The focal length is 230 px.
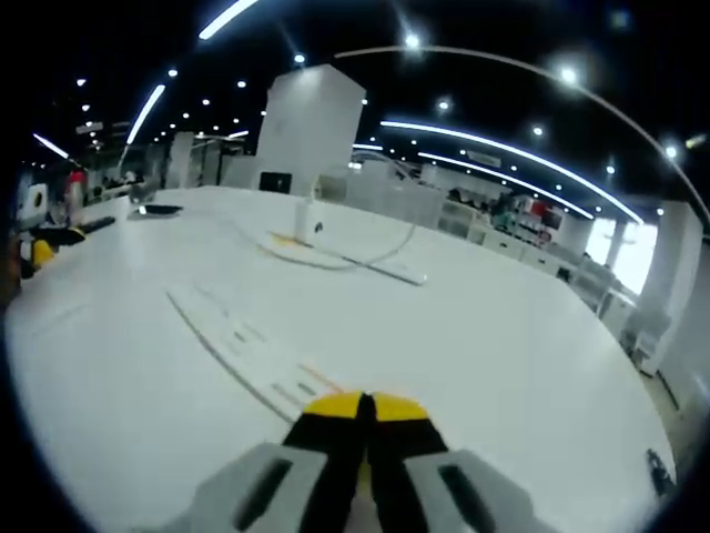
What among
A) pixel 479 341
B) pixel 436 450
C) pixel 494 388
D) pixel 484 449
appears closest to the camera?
pixel 436 450

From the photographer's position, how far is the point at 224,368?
0.120 m

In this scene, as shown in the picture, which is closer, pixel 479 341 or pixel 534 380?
pixel 534 380

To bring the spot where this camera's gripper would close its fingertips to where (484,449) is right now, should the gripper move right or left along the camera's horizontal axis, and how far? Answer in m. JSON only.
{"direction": "right", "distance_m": 0.061}

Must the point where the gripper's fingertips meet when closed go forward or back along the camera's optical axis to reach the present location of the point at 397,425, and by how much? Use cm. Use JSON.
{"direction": "back", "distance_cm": 5.1}

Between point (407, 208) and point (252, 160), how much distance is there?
54.53 inches

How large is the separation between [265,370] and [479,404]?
14.5 cm

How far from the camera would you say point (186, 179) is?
12.571ft

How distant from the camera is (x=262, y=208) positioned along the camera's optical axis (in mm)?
666

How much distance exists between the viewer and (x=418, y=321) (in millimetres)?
223

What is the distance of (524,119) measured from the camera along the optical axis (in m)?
2.401

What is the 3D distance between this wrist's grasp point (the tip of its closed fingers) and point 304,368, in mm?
49

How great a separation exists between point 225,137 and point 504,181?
615.4 centimetres

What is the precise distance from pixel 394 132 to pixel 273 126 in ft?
9.690

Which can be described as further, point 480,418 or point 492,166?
point 492,166

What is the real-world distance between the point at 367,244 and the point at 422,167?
5100mm

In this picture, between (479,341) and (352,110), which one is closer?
(479,341)

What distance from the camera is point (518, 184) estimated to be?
394.5 cm

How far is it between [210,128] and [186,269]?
5.801m

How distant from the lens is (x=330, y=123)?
8.921 ft

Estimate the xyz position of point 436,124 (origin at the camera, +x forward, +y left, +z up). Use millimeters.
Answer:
(3764, -1526, 3200)

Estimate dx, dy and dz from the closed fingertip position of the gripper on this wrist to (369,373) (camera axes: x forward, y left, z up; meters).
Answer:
(0.020, 0.005, -0.005)

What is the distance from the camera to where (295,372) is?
0.441 ft

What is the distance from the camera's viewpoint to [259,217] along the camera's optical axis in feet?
1.759

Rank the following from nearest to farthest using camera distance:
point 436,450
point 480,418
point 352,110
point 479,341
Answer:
point 436,450 < point 480,418 < point 479,341 < point 352,110

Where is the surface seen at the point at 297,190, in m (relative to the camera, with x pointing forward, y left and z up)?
(2.848, 0.835, 1.228)

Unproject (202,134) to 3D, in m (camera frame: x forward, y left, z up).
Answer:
(3.530, 3.539, 3.314)
